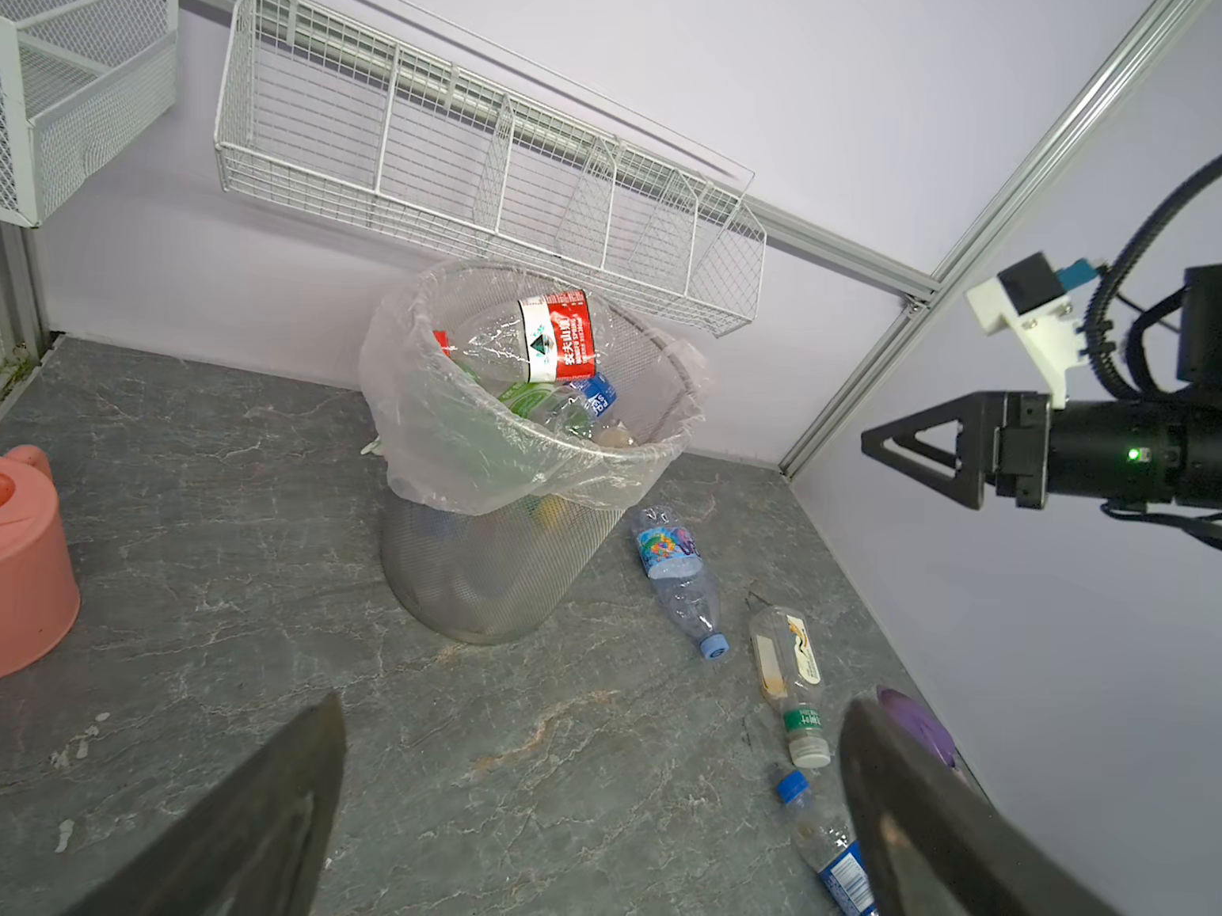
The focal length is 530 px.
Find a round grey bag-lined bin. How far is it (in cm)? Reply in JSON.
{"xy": [508, 498], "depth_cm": 37.6}
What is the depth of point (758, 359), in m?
0.912
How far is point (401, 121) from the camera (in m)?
0.572
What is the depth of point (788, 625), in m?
0.663
